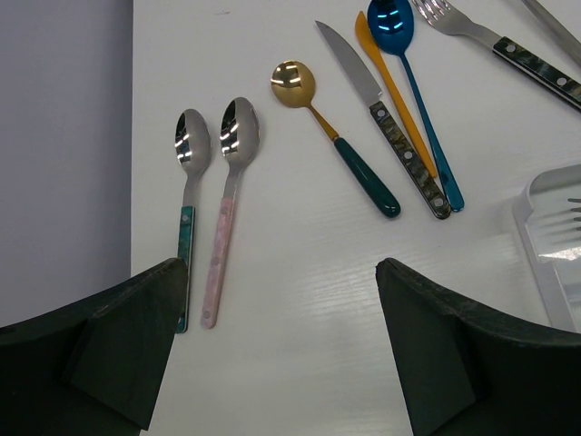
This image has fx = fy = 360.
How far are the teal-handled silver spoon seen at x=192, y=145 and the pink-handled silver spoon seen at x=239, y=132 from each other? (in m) Around 0.051 metres.
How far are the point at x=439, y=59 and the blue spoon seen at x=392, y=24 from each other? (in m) Around 0.052 metres.
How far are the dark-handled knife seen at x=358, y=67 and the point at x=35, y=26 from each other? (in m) Around 0.317 metres.
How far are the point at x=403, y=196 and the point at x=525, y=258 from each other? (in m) Around 0.095 metres.
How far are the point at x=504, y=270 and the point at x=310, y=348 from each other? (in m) Around 0.153 metres.
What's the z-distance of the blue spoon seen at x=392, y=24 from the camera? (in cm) It's about 31.2 centimetres away.
